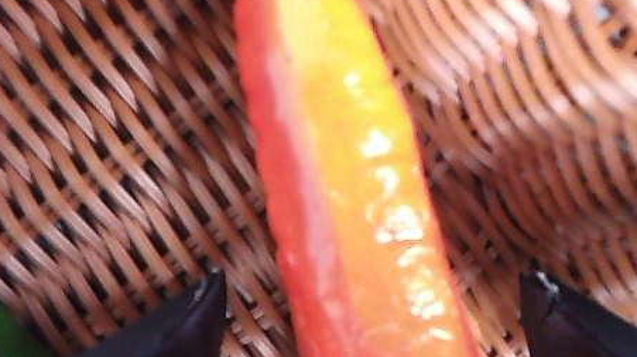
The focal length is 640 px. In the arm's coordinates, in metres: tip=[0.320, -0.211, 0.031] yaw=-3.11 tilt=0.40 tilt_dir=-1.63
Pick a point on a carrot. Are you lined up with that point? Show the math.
Carrot: pixel (350, 244)
Going straight down, the gripper lands at: (373, 279)
Gap right in the picture ≈ -0.005 m
Gap up in the picture ≈ 0.012 m
Picture right, in the arm's axes = (cos(yaw), sin(yaw)) = (cos(-3.11), sin(-3.11)) = (-1.000, -0.032)
Picture up, in the arm's axes = (-sin(yaw), cos(yaw)) = (0.032, -1.000)
Move = gap right × picture right + gap up × picture up = -0.005 × (-1.000, -0.032) + 0.012 × (0.032, -1.000) = (0.005, -0.012) m
New position = tip + move = (0.320, -0.211) + (0.005, -0.012) = (0.325, -0.223) m
Length of the move = √(0.005² + (-0.012)²) = 0.013 m
Lined up (within 0.02 m)? 0.013 < 0.02, so yes
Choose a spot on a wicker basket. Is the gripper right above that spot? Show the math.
Wicker basket: pixel (620, 103)
Going straight down, the gripper lands at: (373, 279)
Gap right in the picture ≈ 0.039 m
Gap up in the picture ≈ 0.035 m
Picture right, in the arm's axes = (cos(yaw), sin(yaw)) = (cos(-3.11), sin(-3.11)) = (-1.000, -0.032)
Picture up, in the arm's axes = (-sin(yaw), cos(yaw)) = (0.032, -1.000)
Move = gap right × picture right + gap up × picture up = 0.039 × (-1.000, -0.032) + 0.035 × (0.032, -1.000) = (-0.038, -0.036) m
New position = tip + move = (0.320, -0.211) + (-0.038, -0.036) = (0.282, -0.247) m
Length of the move = √((-0.038)² + (-0.036)²) = 0.052 m
Lined up (within 0.02 m)? 0.052 ≥ 0.02, so no
